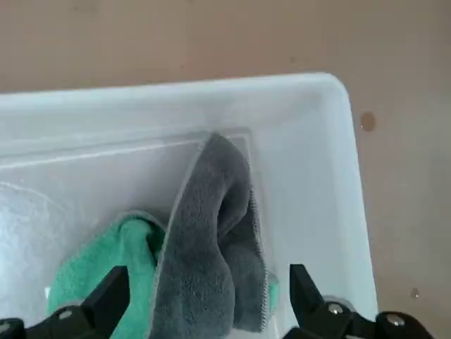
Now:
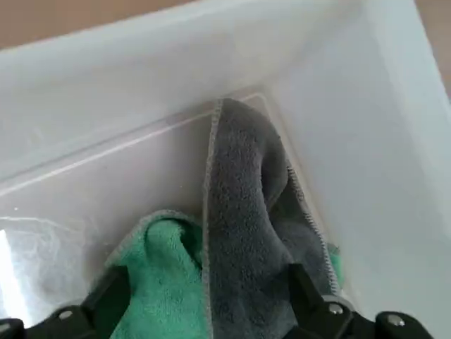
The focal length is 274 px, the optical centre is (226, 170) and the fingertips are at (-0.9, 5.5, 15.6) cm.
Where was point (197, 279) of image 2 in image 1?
[151, 273]
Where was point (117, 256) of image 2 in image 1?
[92, 238]
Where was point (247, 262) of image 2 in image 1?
[190, 269]
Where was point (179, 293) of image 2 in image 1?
[134, 280]
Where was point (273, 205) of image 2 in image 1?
[229, 228]
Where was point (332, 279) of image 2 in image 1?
[265, 303]
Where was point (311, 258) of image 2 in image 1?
[251, 282]
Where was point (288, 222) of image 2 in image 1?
[240, 247]
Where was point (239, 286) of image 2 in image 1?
[181, 286]
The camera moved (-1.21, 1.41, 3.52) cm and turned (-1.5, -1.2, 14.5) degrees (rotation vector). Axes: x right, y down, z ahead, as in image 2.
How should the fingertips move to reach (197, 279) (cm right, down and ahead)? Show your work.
Match in image 1: (151, 273)
Lens distortion: small, but the point shifts too little to triangulate reliably
Estimated depth ≈ 14.8 cm
Right of the camera = (x - centre x) * depth / focal length = (197 - 226) * 14.8 / 274 = -1.6 cm
Down from the camera = (y - centre y) * depth / focal length = (279 - 170) * 14.8 / 274 = 5.9 cm
Offset = (right, down, depth) - fingertips = (-1.6, 5.9, 14.8) - (-0.9, 5.5, 15.6) = (-0.7, 0.4, -0.8) cm
Between the fingers? yes
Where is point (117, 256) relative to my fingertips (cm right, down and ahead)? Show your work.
Match in image 1: (92, 238)
Lens distortion: small
Without the rotation = (92, 238) rotated by (1.5, 1.2, -14.5) degrees = (120, 260)
Disparity in y = 260 - 256 = 4 px, too small to triangulate
Estimated depth ≈ 14.9 cm
Right of the camera = (x - centre x) * depth / focal length = (117 - 226) * 14.9 / 274 = -5.9 cm
Down from the camera = (y - centre y) * depth / focal length = (256 - 170) * 14.9 / 274 = 4.7 cm
Offset = (right, down, depth) - fingertips = (-5.9, 4.7, 14.9) - (-0.9, 5.5, 15.6) = (-5.0, -0.8, -0.7) cm
Between the fingers? no
